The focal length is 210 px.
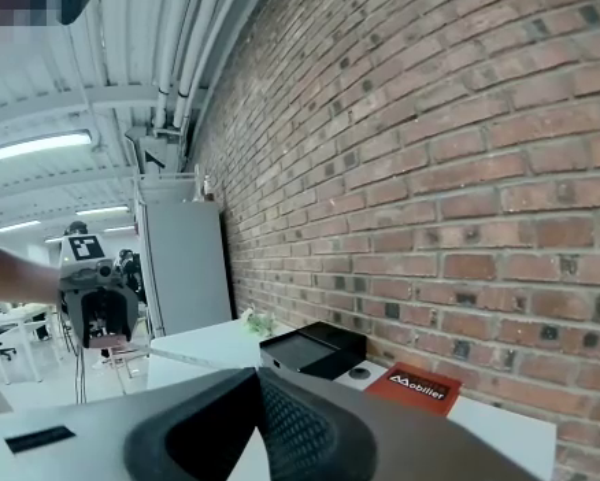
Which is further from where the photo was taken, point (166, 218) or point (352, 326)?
point (166, 218)

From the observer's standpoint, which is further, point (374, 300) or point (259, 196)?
point (259, 196)

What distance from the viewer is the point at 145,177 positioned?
157.6cm

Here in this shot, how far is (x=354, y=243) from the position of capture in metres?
0.603

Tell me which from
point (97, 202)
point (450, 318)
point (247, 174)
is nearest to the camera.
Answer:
point (450, 318)

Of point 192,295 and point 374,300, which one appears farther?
point 192,295

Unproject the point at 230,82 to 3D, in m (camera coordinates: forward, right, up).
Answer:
(1.226, -0.425, 1.109)

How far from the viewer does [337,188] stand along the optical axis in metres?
0.637

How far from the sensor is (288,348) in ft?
1.837

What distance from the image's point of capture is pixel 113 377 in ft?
4.189

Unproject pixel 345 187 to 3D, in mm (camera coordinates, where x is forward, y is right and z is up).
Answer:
(612, 135, 156)

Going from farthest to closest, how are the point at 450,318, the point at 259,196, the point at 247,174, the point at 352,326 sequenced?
the point at 247,174 → the point at 259,196 → the point at 352,326 → the point at 450,318

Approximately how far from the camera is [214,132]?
1569mm

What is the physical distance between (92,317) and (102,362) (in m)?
2.742

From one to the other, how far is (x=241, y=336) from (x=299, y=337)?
1.044ft

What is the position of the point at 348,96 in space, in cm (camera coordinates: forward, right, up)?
(55.9, 15.2, 41.7)

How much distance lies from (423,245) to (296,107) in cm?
65.5

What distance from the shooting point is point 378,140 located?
20.11 inches

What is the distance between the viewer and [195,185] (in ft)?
6.220

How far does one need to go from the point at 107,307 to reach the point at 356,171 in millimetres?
649

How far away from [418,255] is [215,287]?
126.5cm

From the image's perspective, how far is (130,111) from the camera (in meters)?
1.767

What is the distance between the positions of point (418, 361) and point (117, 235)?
4.880 m
